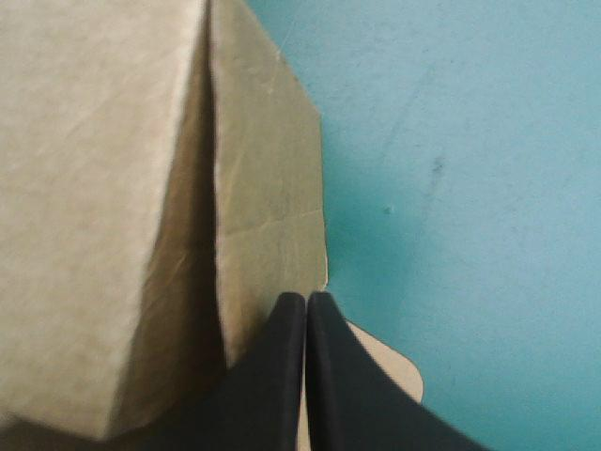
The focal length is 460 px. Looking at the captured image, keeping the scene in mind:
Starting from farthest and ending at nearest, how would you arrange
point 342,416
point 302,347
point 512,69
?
point 512,69
point 302,347
point 342,416

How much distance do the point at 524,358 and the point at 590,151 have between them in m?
0.118

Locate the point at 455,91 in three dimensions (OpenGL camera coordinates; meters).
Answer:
(0.087, 0.062, -0.259)

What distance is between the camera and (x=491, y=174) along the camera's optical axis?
10.17 inches

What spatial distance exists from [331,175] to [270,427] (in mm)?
213

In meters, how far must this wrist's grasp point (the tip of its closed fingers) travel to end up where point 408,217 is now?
0.158

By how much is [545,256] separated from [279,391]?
0.747 ft

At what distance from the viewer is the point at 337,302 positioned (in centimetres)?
27.3

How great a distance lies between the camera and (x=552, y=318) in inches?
10.11

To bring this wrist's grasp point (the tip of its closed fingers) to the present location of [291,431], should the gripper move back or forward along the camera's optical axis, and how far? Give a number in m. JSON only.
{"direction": "back", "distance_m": 0.059}

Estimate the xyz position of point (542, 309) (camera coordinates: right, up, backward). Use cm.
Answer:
(13.3, -5.8, -25.8)

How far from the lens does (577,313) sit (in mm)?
255

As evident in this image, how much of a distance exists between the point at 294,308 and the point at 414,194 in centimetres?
17.4

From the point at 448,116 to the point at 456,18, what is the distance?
5.3cm

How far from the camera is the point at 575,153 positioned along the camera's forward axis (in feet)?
0.826

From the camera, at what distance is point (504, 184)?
10.14 inches

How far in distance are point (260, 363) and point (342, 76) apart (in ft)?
0.697

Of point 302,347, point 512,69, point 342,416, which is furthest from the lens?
point 512,69

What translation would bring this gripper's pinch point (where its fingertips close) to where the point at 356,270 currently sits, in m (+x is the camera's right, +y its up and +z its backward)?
(0.032, -0.007, -0.148)

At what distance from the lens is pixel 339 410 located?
7.0cm

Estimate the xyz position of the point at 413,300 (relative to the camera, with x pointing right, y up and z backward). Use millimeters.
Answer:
(65, -55, -267)

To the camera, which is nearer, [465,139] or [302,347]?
[302,347]

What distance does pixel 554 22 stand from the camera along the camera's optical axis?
25.1 cm

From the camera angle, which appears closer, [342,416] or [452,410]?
[342,416]

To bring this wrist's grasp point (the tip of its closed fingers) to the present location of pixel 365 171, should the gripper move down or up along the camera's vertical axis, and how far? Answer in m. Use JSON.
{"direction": "up", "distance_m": 0.051}

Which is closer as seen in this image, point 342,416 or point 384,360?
point 342,416

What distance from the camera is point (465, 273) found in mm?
262
